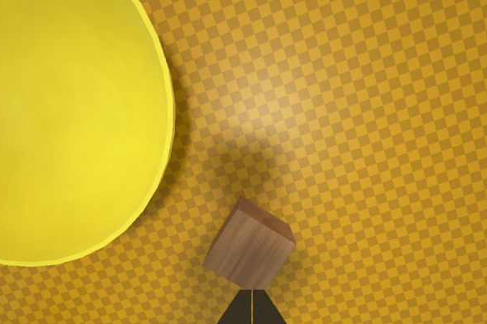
Closer to the jaws, the bowl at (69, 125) or is it the surface at (155, 160)? Answer: The surface at (155, 160)
Quick sanity check: is the block closer than 2 inches to the end effector tips? Answer yes or no. Answer: No
How far does the arm still need to advance before the fingertips are even with the surface at (62, 38) in inches? Answer: 4.6 inches
As viewed from the wrist camera, by how much is the surface at (62, 38) above or below the gripper's line in inches? Answer: 5.5 inches up
